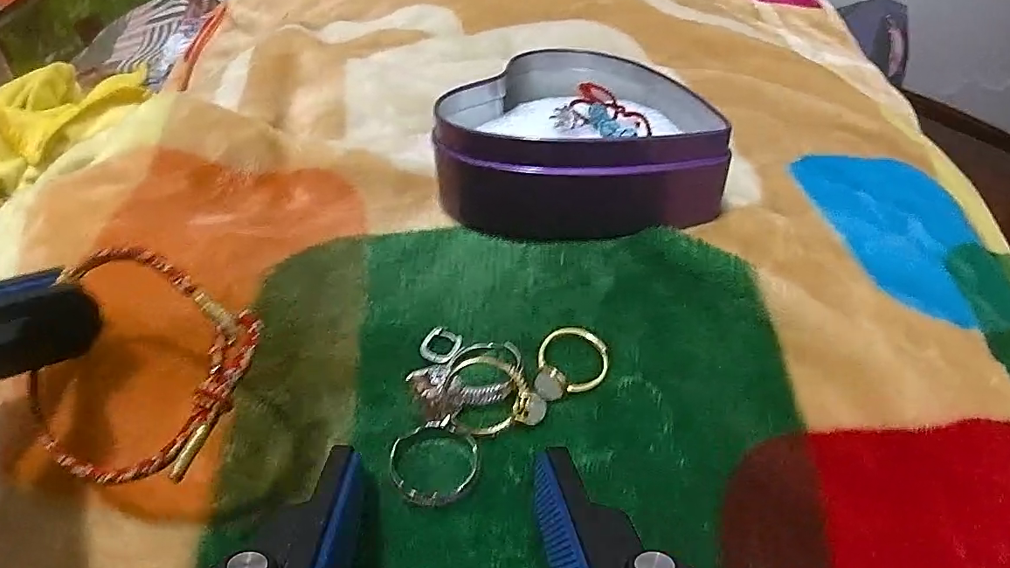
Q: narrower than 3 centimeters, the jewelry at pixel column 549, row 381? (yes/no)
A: yes
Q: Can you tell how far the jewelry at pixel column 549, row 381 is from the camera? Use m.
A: About 0.134 meters.
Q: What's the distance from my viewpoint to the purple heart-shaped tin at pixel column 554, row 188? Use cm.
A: Looks like 15.5 centimeters.
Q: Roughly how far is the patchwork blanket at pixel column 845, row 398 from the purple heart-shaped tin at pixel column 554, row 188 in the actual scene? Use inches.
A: 4.1 inches or so.
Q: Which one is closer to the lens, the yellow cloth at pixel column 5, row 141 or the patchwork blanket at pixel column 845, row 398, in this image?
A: The patchwork blanket is the nearer one.
